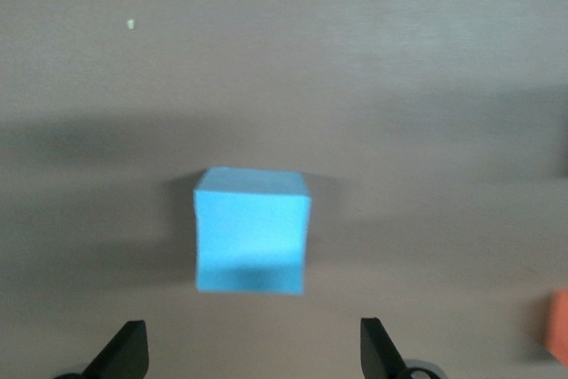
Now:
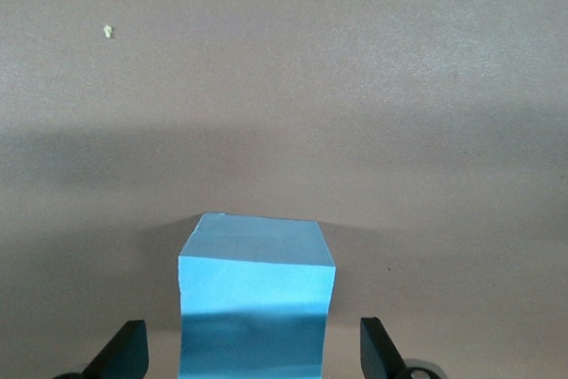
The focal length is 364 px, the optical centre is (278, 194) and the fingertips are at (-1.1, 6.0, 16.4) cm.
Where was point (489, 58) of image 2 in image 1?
[431, 38]
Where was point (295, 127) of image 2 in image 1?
[279, 97]
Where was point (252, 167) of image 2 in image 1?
[247, 130]
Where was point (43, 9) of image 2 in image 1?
[80, 8]
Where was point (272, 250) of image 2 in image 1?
[265, 188]
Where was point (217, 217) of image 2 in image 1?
[221, 169]
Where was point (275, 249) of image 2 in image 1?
[267, 187]
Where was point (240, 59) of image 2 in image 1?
[236, 43]
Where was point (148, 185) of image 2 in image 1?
[165, 146]
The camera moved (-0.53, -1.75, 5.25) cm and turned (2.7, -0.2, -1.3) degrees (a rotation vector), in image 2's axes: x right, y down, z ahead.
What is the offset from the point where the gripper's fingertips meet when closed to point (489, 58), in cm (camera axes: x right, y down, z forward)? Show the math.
In image 1: (431, 38)
Lens distortion: small
Corrected for the turn = (431, 38) rotated by (-2.7, 0.2, 1.3) degrees = (433, 61)
Shift in x = 433 - 489 = -56 px
Pixels from centre = 433 - 278 = 155 px
Depth = (focal length * move right - pixels from centre * move ahead) / shift = (364 * (-0.53) - 155 * 5.25) / (-56) = (-192.92 - 813.75) / (-56) = -1006.67 / (-56) = 18.0 cm
Right of the camera ~ 10.6 cm
Down from the camera ~ -6.8 cm
From the fingertips = (right, down, depth) - fingertips = (10.6, -6.8, 18.0) - (-1.1, 6.0, 16.4) = (11.7, -12.8, 1.6) cm
Between the fingers? no
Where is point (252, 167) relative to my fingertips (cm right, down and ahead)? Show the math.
In image 1: (247, 130)
Lens distortion: small
Corrected for the turn = (247, 130) rotated by (-2.7, 0.2, 1.3) degrees = (250, 147)
Shift in y = 147 - 167 = -20 px
Pixels from centre = 147 - 194 = -47 px
Depth = (focal length * move down - pixels from centre * move ahead) / shift = (364 * (-1.75) - (-47) * 5.25) / (-20) = (-637 - (-246.75)) / (-20) = -390.25 / (-20) = 19.5 cm
Right of the camera = (x - centre x) * depth / focal length = (252 - 278) * 19.5 / 364 = -1.4 cm
Down from the camera = (y - centre y) * depth / focal length = (167 - 194) * 19.5 / 364 = -1.4 cm
From the fingertips = (right, down, depth) - fingertips = (-1.4, -1.4, 19.5) - (-1.1, 6.0, 16.4) = (-0.3, -7.4, 3.1) cm
Between the fingers? no
